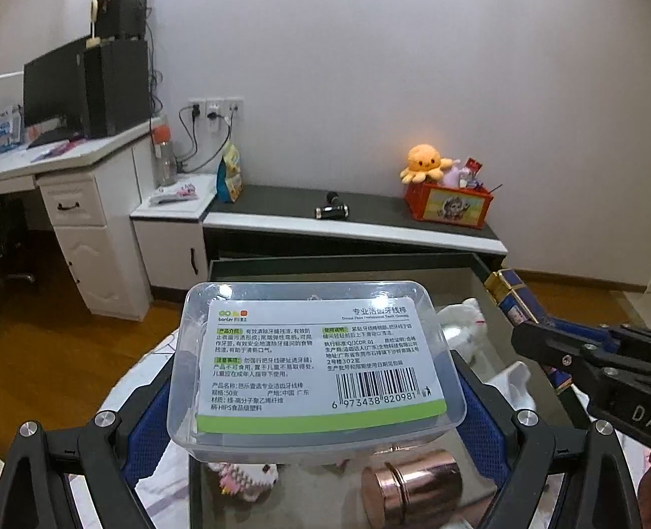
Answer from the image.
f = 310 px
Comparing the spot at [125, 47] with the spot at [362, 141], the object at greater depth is the spot at [362, 141].
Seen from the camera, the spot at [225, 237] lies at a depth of one hundred five centimetres.
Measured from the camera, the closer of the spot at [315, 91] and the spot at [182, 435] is the spot at [182, 435].
